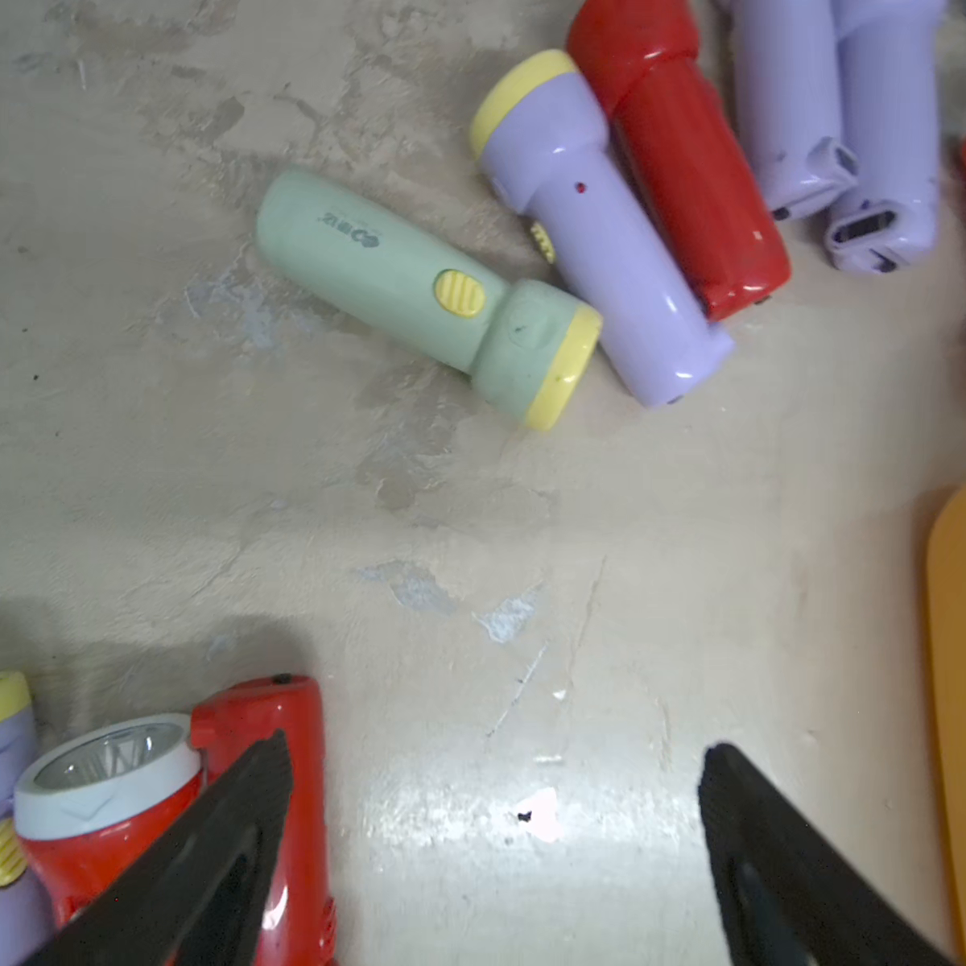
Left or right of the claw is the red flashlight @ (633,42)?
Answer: right
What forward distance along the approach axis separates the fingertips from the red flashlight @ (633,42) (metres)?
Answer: 0.182
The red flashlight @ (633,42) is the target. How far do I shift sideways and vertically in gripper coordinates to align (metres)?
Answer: 0.049 to the right; 0.130 up
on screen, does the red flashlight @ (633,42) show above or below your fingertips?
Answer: above
